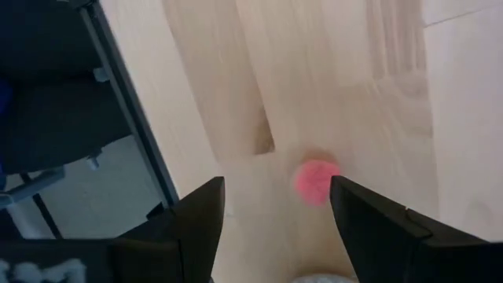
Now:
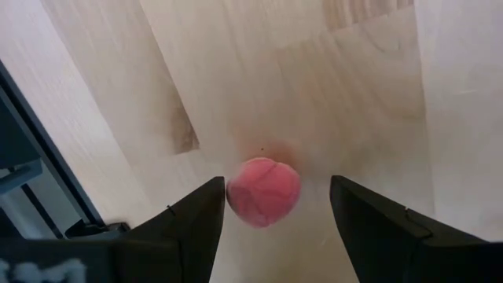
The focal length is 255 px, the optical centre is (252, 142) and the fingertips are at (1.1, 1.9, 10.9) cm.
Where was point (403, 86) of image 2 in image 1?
[419, 115]
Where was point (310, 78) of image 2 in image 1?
[358, 107]
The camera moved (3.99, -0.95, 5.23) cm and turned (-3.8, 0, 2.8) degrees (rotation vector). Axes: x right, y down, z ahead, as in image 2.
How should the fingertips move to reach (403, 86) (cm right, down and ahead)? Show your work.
In image 1: (419, 115)
Lens distortion: small, but the shift is too small to rely on once the turn is undone
Estimated depth ≈ 9.0 cm
Right of the camera = (x - centre x) × depth / focal length = (403 - 252) × 9.0 / 255 = 5.3 cm
Down from the camera = (y - centre y) × depth / focal length = (86 - 142) × 9.0 / 255 = -2.0 cm
From the fingertips = (right, down, depth) - fingertips = (5.3, -2.0, 9.0) - (1.1, 1.9, 10.9) = (4.2, -3.9, -1.9) cm
If I closed now, would that point be between the fingertips? no
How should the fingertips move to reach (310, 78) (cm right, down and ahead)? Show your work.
In image 1: (358, 107)
Lens distortion: small
With the camera's turn undone = (358, 107) rotated by (3.8, 0, -2.8) degrees = (357, 84)
Parallax in x = 357 - 310 = 47 px
Pixels from centre = 357 - 252 = 105 px
Depth = (focal length × move right - pixels from centre × move ahead) / parallax = (255 × 3.99 - 105 × 5.23) / 47 = (1017.45 - 549.15) / 47 = 468.3 / 47 = 10.0 cm
Right of the camera = (x - centre x) × depth / focal length = (310 - 252) × 10.0 / 255 = 2.3 cm
Down from the camera = (y - centre y) × depth / focal length = (78 - 142) × 10.0 / 255 = -2.5 cm
From the fingertips = (right, down, depth) - fingertips = (2.3, -2.5, 10.0) - (1.1, 1.9, 10.9) = (1.2, -4.4, -0.9) cm
If I closed now, would that point be between the fingertips? no
